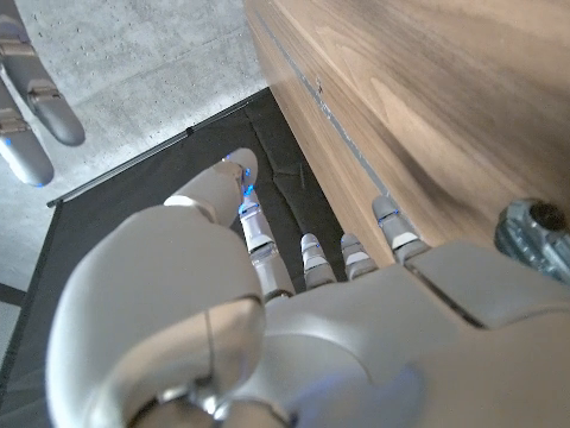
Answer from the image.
Let me know the depth of the spot at pixel column 316, row 310. Answer: Roughly 0.063 metres
Give me the range from the camera to the spot at pixel column 13, row 358. Answer: Roughly 0.606 metres
How far does the camera sit from the spot at pixel column 381, row 26? Answer: Roughly 0.189 metres
Find the real distance, not the image one, between the spot at pixel column 367, row 221 and the spot at pixel column 316, row 310. Answer: Roughly 0.334 metres
Say which is nearer to the lens: the spot at pixel column 14, row 63 or the spot at pixel column 520, row 83. Answer: The spot at pixel column 520, row 83
Is the spot at pixel column 367, row 221 less than 0.3 metres from the camera? Yes or no? Answer: No
Based on this photo, what's the distance between the spot at pixel column 479, row 18 and the spot at pixel column 381, row 26? Answer: Roughly 0.082 metres
What's the range from the camera to the spot at pixel column 479, row 18? Answer: Roughly 0.120 metres
